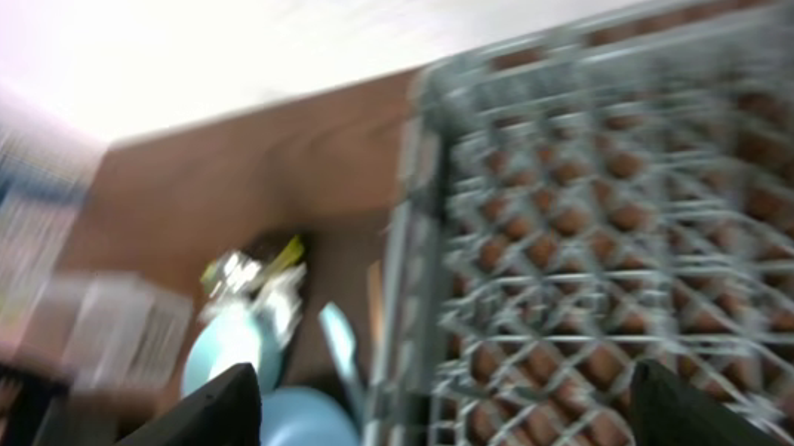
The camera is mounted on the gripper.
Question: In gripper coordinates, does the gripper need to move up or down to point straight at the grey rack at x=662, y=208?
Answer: down

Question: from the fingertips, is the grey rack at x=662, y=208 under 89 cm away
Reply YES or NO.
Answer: YES

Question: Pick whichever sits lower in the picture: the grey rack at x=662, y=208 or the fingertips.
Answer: the fingertips

